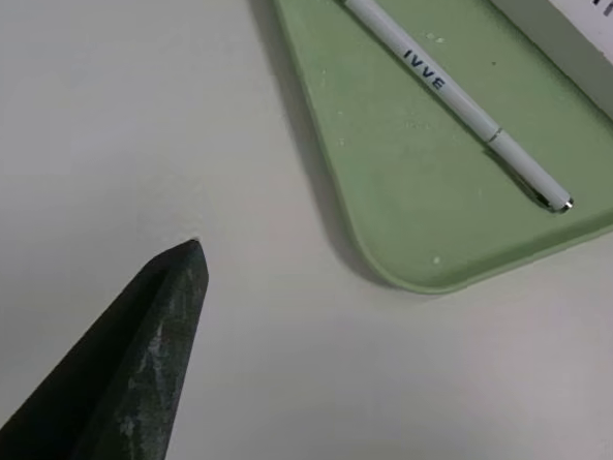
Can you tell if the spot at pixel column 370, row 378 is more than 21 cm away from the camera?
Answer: yep
